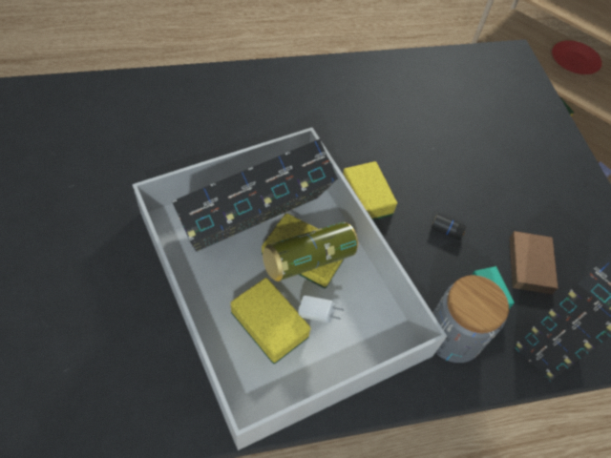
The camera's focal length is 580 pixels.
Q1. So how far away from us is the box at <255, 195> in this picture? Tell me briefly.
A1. Around 74.6 cm.

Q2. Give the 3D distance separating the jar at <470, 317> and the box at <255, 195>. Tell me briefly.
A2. approx 31.6 cm

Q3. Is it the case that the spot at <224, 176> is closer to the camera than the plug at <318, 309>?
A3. Nope.

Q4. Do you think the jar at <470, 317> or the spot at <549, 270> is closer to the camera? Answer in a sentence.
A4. The jar at <470, 317> is nearer.

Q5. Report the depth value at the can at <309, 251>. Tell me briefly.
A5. Roughly 79.9 cm from the viewpoint.

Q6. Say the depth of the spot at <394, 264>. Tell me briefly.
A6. 82.7 cm, roughly.

